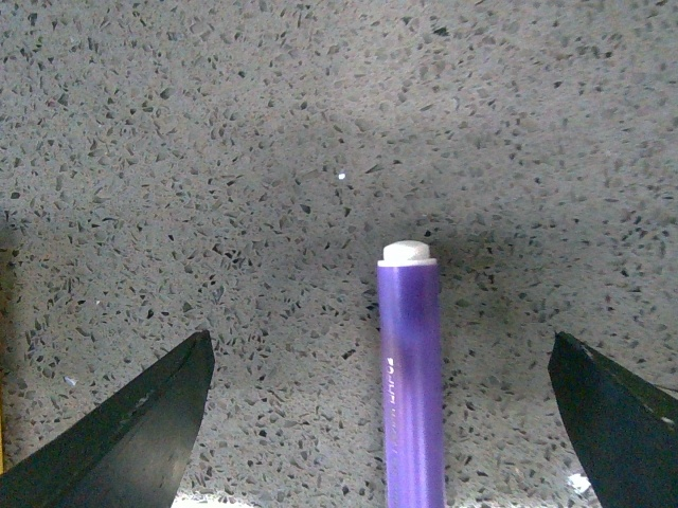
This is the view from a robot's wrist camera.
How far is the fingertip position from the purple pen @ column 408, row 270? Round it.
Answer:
0.02 m
